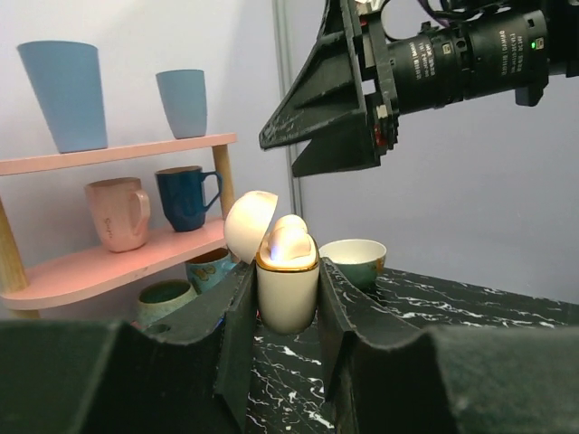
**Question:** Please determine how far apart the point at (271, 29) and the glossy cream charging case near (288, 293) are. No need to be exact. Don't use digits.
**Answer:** Nine hundred ninety-two millimetres

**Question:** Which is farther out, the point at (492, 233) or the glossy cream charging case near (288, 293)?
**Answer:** The point at (492, 233)

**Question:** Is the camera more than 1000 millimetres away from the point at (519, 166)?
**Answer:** No

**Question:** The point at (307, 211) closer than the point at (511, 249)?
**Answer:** No

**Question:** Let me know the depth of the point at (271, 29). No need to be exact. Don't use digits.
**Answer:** Nine hundred forty-six millimetres

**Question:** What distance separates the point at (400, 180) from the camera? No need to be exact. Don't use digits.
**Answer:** Eight hundred sixty-one millimetres

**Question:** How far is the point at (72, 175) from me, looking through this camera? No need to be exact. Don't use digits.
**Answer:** Six hundred twenty-two millimetres

